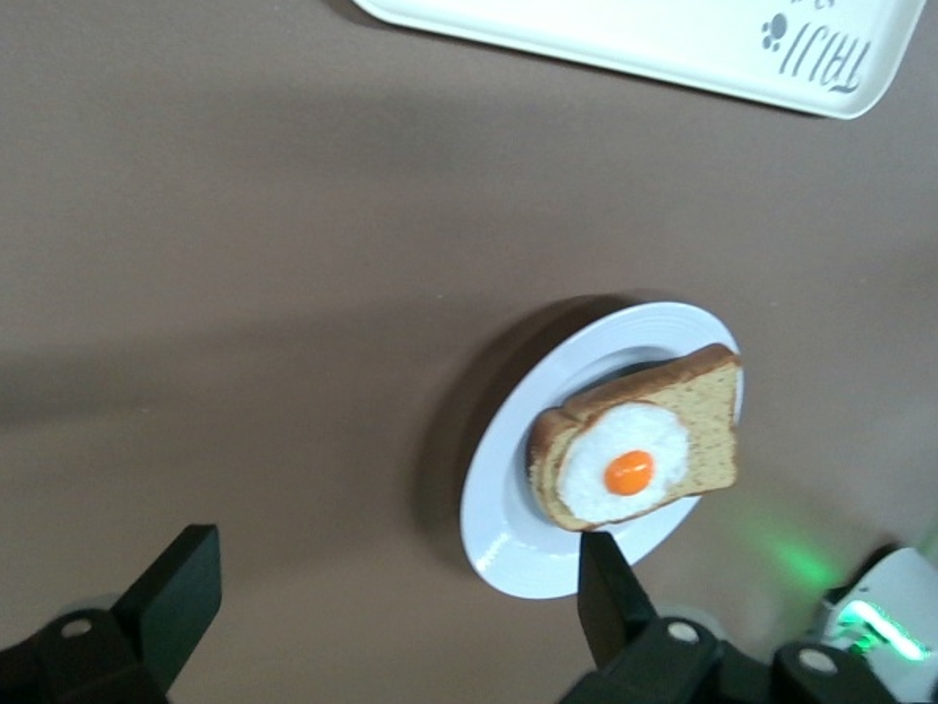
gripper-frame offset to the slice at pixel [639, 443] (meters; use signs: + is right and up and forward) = 0.134, -0.025, 0.210
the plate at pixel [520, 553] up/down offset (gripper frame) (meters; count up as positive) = -0.100
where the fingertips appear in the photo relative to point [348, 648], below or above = above
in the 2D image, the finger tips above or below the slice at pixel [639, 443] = below
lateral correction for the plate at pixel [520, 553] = right
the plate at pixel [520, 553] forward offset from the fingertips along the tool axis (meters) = 0.221
